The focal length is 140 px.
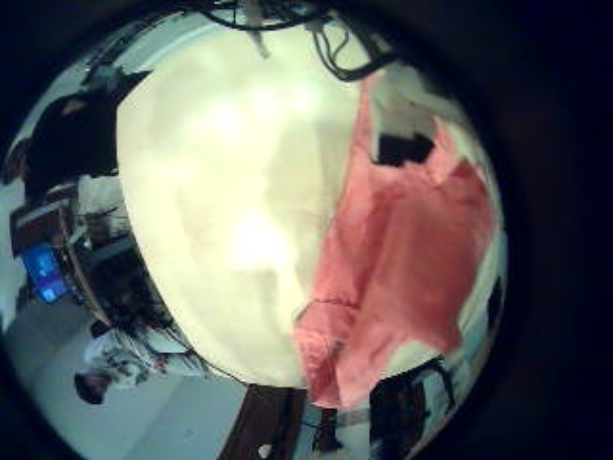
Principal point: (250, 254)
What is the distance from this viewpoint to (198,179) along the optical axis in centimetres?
15.2

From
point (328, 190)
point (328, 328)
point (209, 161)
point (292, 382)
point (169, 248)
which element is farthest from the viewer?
point (292, 382)

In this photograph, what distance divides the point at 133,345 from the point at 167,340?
278 mm

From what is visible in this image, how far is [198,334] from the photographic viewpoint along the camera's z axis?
28.7cm

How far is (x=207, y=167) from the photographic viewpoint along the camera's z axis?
0.144m

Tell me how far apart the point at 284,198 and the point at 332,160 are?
2.38 inches

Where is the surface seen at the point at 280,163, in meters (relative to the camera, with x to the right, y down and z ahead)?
(0.029, -0.088, 0.123)

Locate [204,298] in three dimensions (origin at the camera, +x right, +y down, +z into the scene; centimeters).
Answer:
(-7.7, 7.2, 22.7)

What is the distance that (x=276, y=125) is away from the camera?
0.107m

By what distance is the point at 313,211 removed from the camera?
131 mm

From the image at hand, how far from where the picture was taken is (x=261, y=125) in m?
0.111

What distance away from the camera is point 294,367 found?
24.0 centimetres

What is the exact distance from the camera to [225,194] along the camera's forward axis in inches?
5.92

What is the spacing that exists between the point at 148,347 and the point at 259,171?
1.265 meters

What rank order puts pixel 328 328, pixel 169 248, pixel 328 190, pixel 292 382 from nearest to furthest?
pixel 328 190, pixel 328 328, pixel 169 248, pixel 292 382

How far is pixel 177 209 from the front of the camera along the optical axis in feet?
0.581

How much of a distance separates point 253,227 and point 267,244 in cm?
2.4

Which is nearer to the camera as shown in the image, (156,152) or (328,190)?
(328,190)

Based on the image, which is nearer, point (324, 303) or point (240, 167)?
point (240, 167)

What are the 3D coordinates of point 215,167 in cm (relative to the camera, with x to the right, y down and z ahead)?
(-3.9, -9.7, 14.1)

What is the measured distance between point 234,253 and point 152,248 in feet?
0.529

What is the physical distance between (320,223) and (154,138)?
25.1 cm
